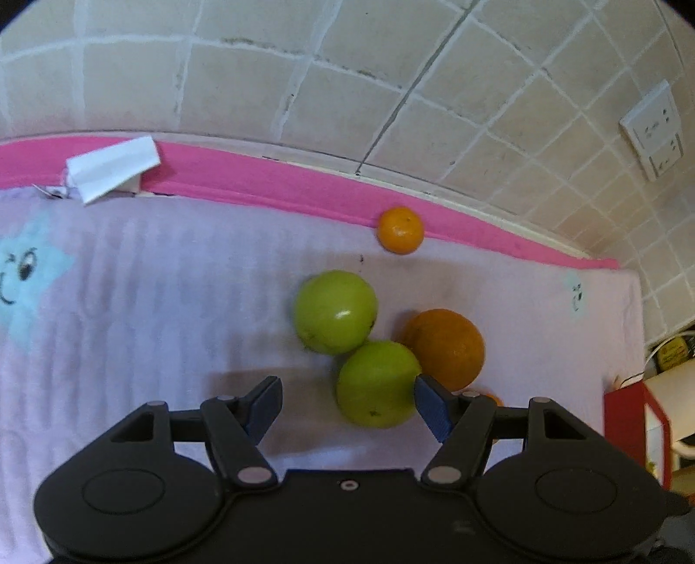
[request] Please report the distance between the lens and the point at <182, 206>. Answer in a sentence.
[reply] Looking through the camera, the point at <182, 206> is about 182 mm away.
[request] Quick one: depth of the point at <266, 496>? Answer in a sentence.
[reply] The point at <266, 496> has a depth from the camera of 55 mm.
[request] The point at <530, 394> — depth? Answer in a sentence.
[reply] Relative to the camera, the point at <530, 394> sits at a depth of 261 mm.
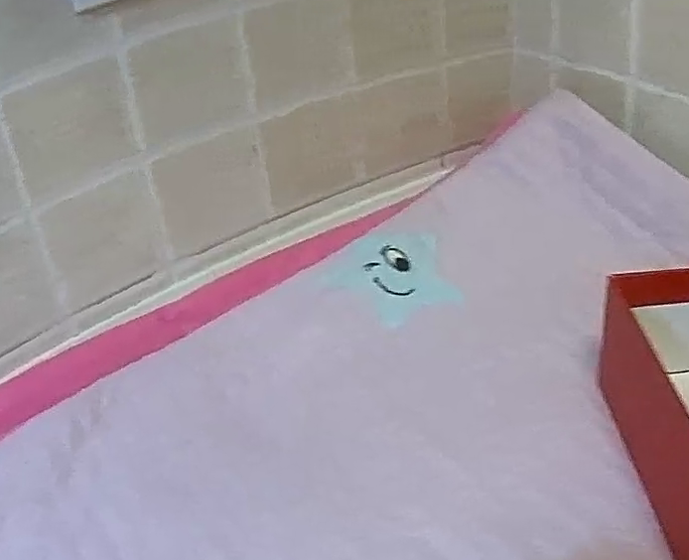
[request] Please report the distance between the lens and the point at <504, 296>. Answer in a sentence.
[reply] Looking through the camera, the point at <504, 296> is about 434 mm away.
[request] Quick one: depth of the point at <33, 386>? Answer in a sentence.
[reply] The point at <33, 386> has a depth from the camera of 411 mm.
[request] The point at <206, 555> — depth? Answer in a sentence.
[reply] Relative to the camera, the point at <206, 555> sits at a depth of 310 mm.
